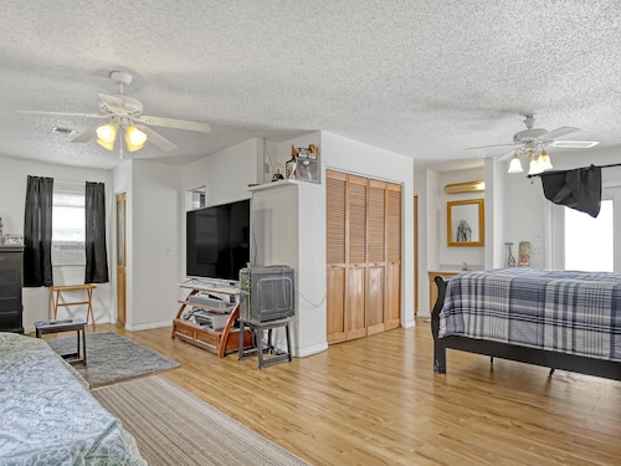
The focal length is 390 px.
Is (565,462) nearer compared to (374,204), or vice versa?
(565,462)

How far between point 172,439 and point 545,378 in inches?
124

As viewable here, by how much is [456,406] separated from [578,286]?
3.99 ft

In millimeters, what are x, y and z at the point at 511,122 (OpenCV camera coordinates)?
(2057, -1134, 4203)

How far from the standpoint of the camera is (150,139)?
306 centimetres

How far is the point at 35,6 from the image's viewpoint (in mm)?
2023

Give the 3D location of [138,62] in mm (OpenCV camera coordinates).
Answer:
(-1173, -1155, 2671)

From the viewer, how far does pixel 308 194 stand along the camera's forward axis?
4.26 metres

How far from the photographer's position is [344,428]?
2495 millimetres

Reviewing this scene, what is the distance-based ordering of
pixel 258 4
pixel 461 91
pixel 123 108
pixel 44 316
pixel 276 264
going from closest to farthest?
1. pixel 258 4
2. pixel 123 108
3. pixel 461 91
4. pixel 276 264
5. pixel 44 316

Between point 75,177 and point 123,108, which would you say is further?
point 75,177

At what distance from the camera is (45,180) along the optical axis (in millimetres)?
5569

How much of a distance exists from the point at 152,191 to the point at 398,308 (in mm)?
3956

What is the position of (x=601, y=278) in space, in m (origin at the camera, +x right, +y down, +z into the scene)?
(2.23, 0.36, 3.12)

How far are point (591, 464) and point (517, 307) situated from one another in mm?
1205

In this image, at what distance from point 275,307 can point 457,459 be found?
2.16 m

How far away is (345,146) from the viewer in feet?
15.5

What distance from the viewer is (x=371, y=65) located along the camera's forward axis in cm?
283

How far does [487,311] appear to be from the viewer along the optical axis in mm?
3283

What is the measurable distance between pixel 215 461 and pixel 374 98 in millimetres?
2964

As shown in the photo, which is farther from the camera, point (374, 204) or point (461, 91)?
point (374, 204)

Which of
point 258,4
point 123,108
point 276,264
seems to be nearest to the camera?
point 258,4

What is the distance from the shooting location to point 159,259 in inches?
228
